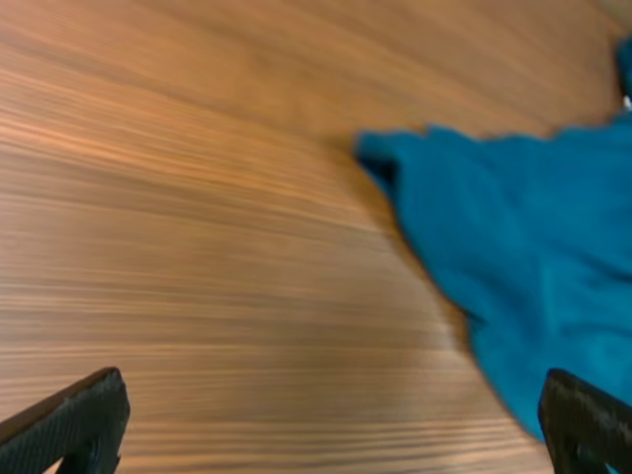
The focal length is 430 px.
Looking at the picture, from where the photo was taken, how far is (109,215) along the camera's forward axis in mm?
215

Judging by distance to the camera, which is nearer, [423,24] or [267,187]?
[267,187]

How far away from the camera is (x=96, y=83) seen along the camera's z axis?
0.733ft

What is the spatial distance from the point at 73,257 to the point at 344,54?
22.2 centimetres

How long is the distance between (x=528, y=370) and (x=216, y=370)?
25.5 cm

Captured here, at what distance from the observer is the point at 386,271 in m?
0.29

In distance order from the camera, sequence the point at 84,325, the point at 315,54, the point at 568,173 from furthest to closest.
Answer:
1. the point at 568,173
2. the point at 315,54
3. the point at 84,325

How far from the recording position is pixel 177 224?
9.04 inches

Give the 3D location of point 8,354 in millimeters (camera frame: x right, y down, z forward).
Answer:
(-130, 50, 185)

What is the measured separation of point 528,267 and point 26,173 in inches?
13.91

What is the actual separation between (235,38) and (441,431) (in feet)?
0.96

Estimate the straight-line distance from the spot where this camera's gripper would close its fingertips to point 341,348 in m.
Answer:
0.17

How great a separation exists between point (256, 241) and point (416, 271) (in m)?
0.12

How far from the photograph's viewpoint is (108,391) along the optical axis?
0.09 meters

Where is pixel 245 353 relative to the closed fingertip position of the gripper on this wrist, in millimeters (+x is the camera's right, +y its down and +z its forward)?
(-42, 29, 139)

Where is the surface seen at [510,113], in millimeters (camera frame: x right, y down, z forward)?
(186, -118, 398)

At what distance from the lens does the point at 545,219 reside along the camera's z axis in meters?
0.39

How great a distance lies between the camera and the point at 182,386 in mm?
216

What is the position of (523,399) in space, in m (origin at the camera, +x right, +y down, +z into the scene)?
(0.165, 0.129, 0.330)

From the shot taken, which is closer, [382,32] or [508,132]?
[382,32]

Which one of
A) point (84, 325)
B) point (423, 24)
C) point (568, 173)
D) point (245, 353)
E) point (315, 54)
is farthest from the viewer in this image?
point (568, 173)

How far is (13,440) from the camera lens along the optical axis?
0.07m

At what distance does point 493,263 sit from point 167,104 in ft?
0.85

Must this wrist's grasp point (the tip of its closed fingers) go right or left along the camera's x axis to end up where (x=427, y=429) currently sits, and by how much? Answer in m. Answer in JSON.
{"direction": "right", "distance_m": 0.071}

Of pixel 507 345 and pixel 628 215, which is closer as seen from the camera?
pixel 507 345

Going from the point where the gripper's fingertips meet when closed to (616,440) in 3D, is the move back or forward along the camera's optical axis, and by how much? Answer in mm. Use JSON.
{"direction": "back", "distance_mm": 27}

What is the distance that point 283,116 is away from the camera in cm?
27.4
